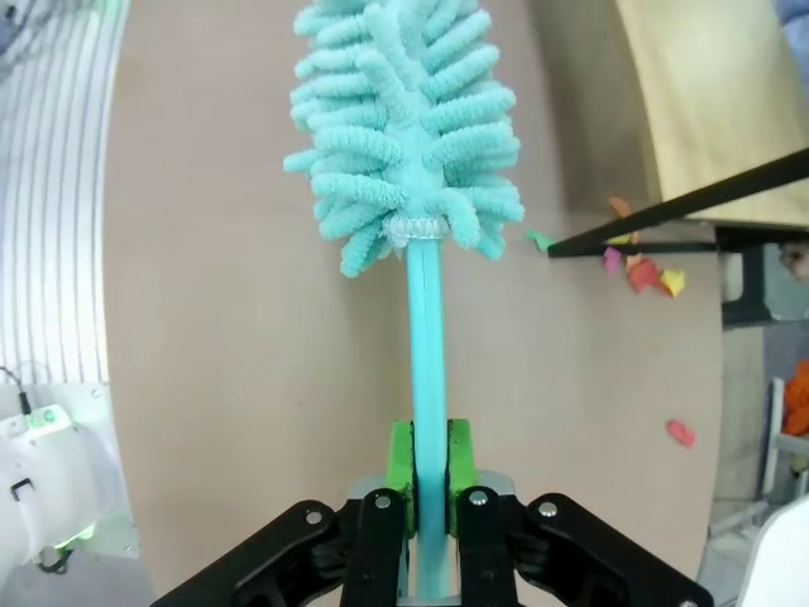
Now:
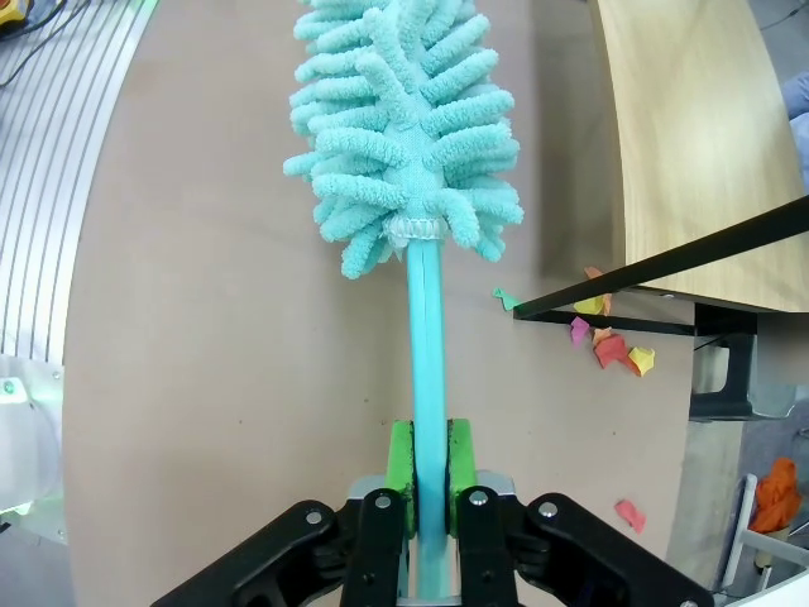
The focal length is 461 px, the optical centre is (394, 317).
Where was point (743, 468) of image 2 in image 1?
[769, 372]
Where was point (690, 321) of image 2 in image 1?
[712, 239]
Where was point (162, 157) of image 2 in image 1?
[166, 154]
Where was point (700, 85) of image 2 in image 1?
[702, 16]
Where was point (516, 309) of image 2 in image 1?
[550, 248]
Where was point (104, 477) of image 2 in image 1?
[167, 484]
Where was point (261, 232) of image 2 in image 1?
[284, 211]
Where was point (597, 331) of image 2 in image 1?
[629, 259]
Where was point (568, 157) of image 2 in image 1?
[574, 92]
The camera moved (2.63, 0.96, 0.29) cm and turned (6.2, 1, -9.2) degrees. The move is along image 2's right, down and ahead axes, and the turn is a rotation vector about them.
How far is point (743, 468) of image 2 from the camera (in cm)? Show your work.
In image 1: (769, 372)
Lens distortion: too large to triangulate
Depth ≈ 111.4 cm
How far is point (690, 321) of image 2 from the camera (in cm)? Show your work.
In image 1: (712, 239)
Lens distortion: too large to triangulate
Depth ≈ 35.4 cm
